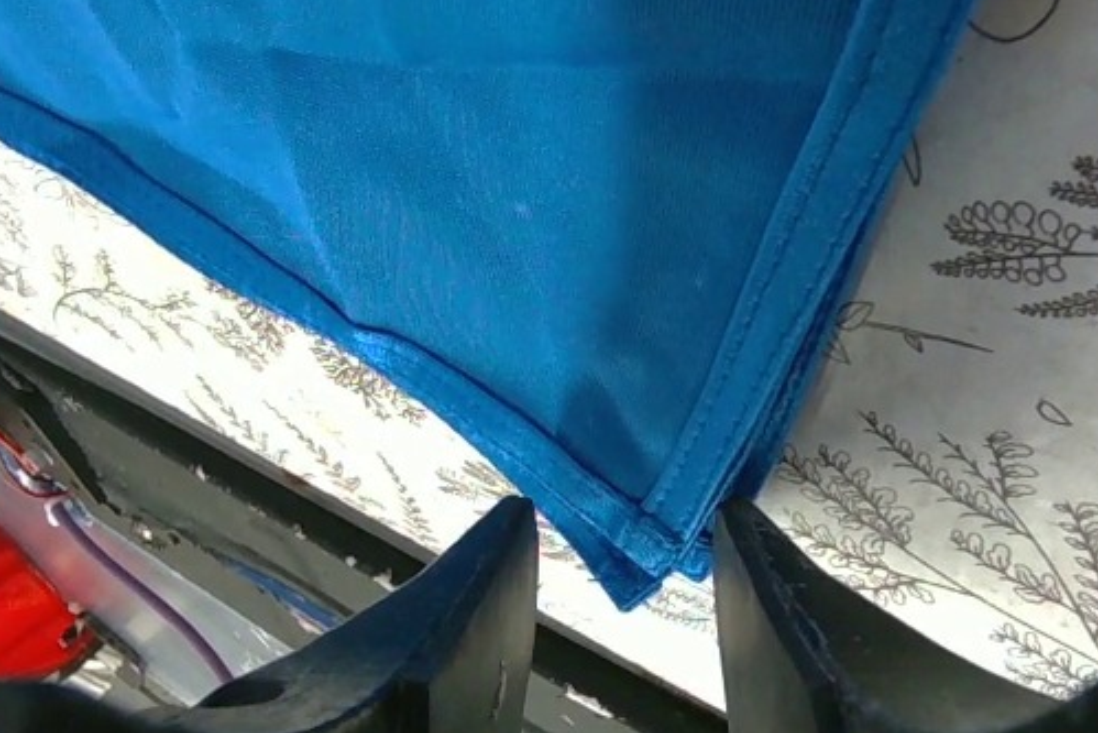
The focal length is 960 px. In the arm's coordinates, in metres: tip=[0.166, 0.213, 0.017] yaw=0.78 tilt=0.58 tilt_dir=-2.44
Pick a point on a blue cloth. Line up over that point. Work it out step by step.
Blue cloth: pixel (493, 97)
Where the gripper would land: (651, 479)
Gap right in the picture ≈ -0.029 m
Gap up in the picture ≈ 0.056 m
Picture right, in the arm's axes = (cos(yaw), sin(yaw)) = (cos(0.78), sin(0.78)) = (0.711, 0.703)
Picture up, in the arm's axes = (-sin(yaw), cos(yaw)) = (-0.703, 0.711)
Move = gap right · picture right + gap up · picture up = -0.029 · (0.711, 0.703) + 0.056 · (-0.703, 0.711) = (-0.060, 0.019) m
New position = tip + move = (0.166, 0.213) + (-0.060, 0.019) = (0.106, 0.232) m
Distance to move = √((-0.060)² + 0.019²) = 0.063 m
Lined up already (within 0.02 m)? 0.063 ≥ 0.02, so no
